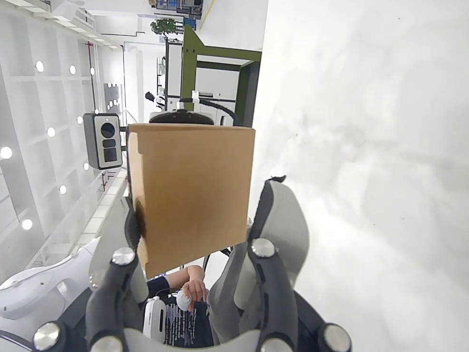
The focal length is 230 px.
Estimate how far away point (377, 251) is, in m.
0.225
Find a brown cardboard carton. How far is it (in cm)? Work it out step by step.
Pixel: (191, 175)
Opposite edges: (191, 125), (191, 260)
Span in pixels = 260 - 125 = 135 px
Physical span: about 7.9 cm
Depth = focal length * physical span / span in pixels = 230 * 7.9 / 135 = 13.5 cm
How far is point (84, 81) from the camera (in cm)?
531.4
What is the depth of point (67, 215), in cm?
499.1
